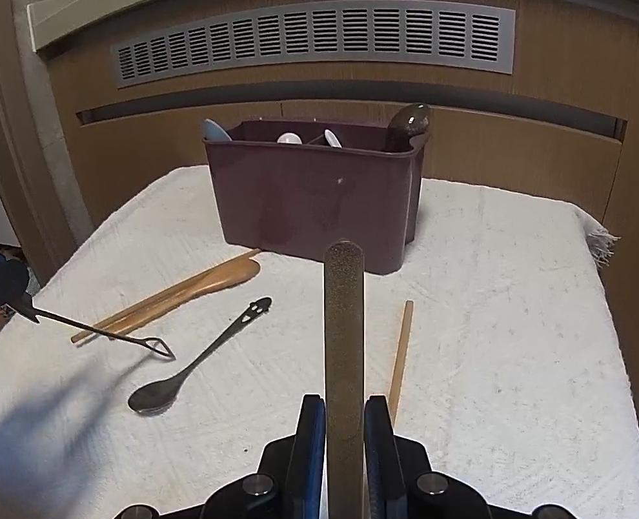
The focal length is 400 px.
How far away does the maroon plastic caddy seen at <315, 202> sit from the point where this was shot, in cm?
Roughly 31.8 centimeters from the viewpoint.
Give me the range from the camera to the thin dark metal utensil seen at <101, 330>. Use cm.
Estimated at 29.6 centimeters.
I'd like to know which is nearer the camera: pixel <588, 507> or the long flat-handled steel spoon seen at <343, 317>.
That would be the long flat-handled steel spoon seen at <343, 317>.
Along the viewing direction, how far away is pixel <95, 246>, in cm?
Depth: 41.2 centimeters.
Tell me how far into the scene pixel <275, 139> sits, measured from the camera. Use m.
Pixel <275, 139> sits about 0.381 meters away.
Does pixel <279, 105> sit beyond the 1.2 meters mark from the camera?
no
